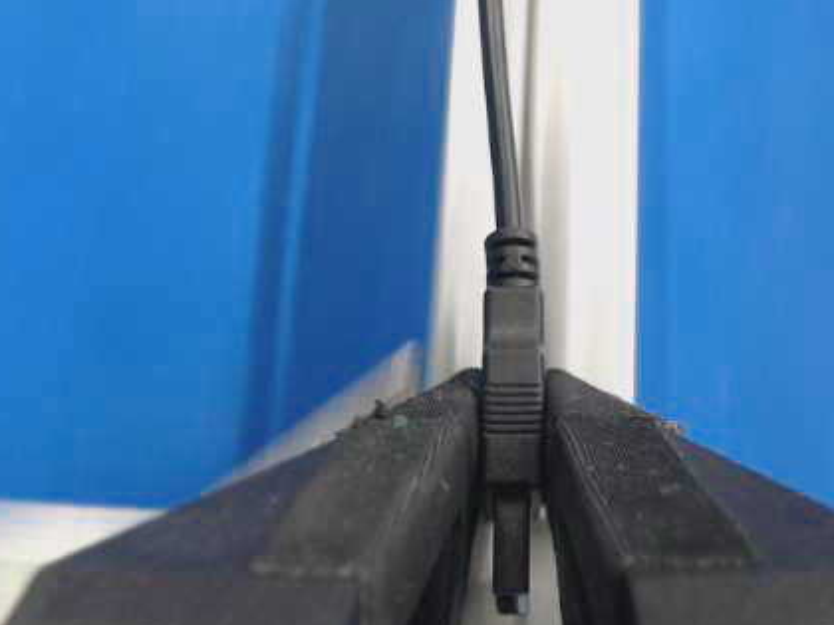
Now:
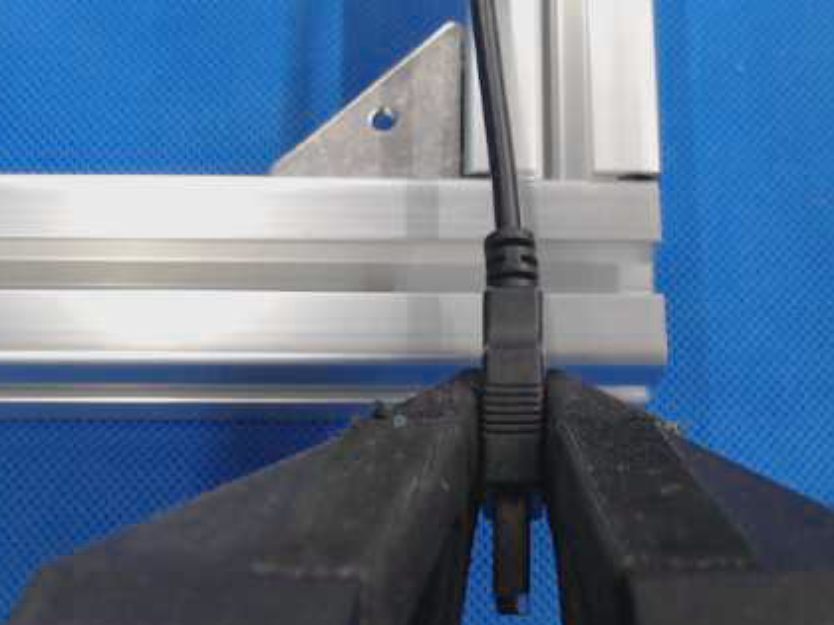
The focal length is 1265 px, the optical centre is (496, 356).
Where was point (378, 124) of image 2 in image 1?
hidden
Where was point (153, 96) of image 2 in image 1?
[73, 381]
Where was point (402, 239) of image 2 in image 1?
hidden
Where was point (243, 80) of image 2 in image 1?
[177, 368]
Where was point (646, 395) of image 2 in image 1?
out of view
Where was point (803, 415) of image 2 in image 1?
out of view
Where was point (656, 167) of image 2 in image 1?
hidden
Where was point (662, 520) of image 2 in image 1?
on the gripper
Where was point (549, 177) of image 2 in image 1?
hidden
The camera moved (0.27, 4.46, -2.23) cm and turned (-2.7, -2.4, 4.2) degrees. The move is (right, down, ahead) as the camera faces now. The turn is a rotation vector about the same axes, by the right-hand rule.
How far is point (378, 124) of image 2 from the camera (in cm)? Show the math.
In image 1: hidden, so can't triangulate
Estimated depth: about 20.2 cm
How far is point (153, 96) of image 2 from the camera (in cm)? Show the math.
In image 1: (73, 381)
Lens distortion: small
Without the rotation = (73, 381) rotated by (2.7, 2.4, -4.2) degrees = (132, 350)
Parallax in y = 350 - 96 = 254 px
Pixels from centre = 350 - 356 = -6 px
Depth = (focal length * move down - pixels from centre * move ahead) / parallax = (1265 * 4.46 - (-6) * (-2.23)) / 254 = (5641.9 - 13.38) / 254 = 5628.52 / 254 = 22.2 cm
